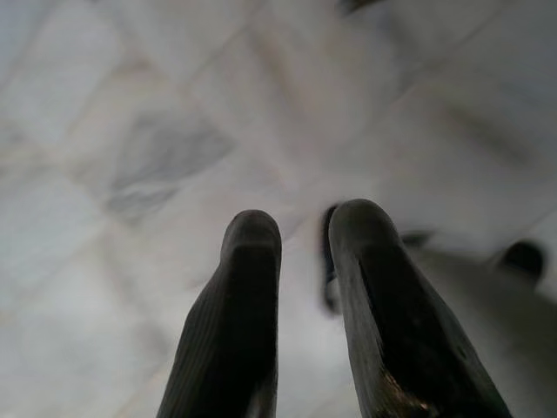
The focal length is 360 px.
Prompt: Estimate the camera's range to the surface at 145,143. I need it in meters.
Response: roughly 0.650 meters

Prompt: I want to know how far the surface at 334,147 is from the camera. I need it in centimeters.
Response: roughly 62.8 centimeters

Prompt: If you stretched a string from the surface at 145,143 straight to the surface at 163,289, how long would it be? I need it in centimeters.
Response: roughly 27.0 centimeters

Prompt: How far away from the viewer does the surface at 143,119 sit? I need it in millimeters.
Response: roughly 651 millimeters

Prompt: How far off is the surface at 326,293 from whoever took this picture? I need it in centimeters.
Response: roughly 63.9 centimeters

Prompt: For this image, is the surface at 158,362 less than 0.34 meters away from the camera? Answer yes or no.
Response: no

